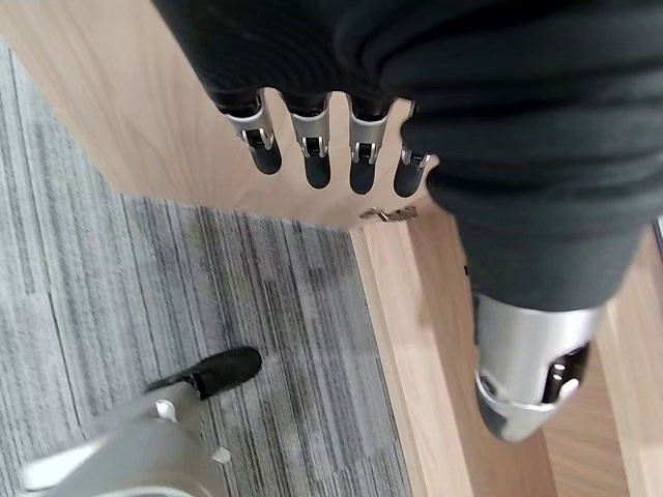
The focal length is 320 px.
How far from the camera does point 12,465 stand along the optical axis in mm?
443

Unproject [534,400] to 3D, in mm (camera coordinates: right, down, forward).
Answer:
(41, 28, 68)

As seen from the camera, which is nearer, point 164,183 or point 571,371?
point 571,371

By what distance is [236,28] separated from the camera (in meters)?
0.061

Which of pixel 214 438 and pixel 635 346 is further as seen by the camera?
pixel 214 438

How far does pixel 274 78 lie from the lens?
75 millimetres

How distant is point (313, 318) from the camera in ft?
2.052

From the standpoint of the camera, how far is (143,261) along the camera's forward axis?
0.528m

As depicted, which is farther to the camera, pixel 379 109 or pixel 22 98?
pixel 22 98

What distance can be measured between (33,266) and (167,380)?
0.257 metres

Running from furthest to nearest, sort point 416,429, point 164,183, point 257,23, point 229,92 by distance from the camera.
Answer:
point 416,429, point 164,183, point 229,92, point 257,23

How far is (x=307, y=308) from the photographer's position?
62.3 cm

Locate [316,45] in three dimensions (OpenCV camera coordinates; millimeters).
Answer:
(-4, -41, 60)

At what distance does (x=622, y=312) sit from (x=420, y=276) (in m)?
0.382

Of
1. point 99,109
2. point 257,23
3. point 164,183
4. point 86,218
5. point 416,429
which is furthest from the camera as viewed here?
point 416,429

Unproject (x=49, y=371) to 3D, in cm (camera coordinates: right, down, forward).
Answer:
(-42.5, 15.3, 47.1)

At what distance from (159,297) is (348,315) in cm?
34.0

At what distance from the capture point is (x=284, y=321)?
0.603 m

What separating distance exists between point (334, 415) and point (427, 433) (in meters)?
0.179

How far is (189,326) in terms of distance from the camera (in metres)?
0.541

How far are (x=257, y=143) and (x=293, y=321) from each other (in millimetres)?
491

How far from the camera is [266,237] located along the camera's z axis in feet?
1.989

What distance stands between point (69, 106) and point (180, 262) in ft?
1.033
